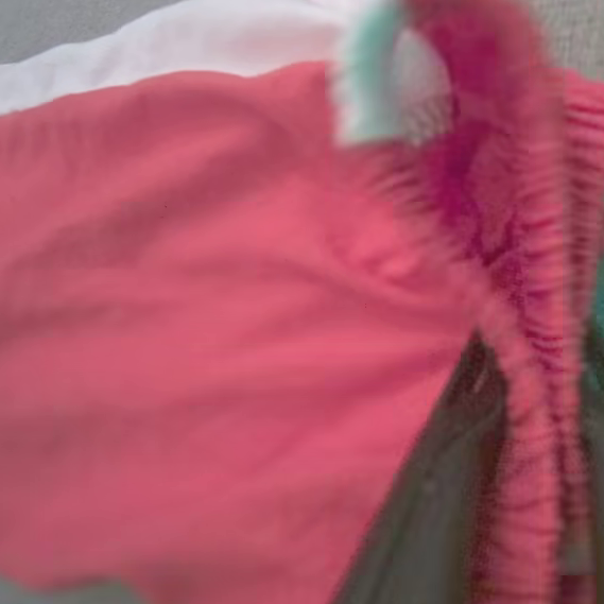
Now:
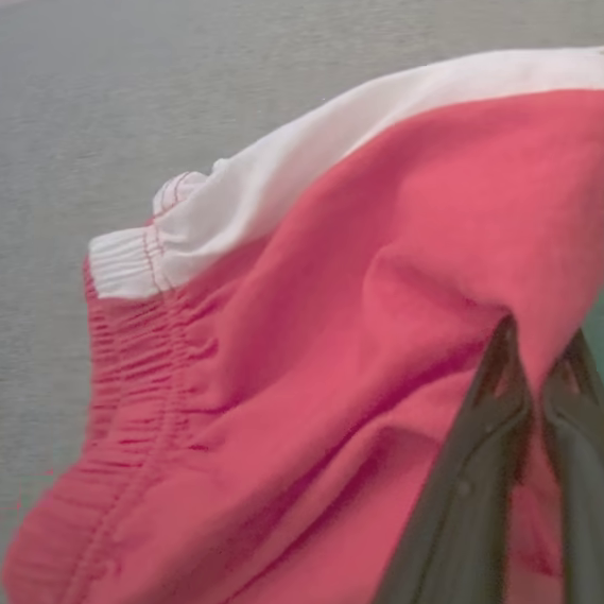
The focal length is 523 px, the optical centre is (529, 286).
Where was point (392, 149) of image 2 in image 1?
moved
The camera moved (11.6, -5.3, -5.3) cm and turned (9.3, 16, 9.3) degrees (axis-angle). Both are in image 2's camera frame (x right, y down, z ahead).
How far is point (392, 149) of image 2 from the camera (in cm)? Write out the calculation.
Same point in image 1: it moved, so can't triangulate
Estimated depth ≈ 11.5 cm
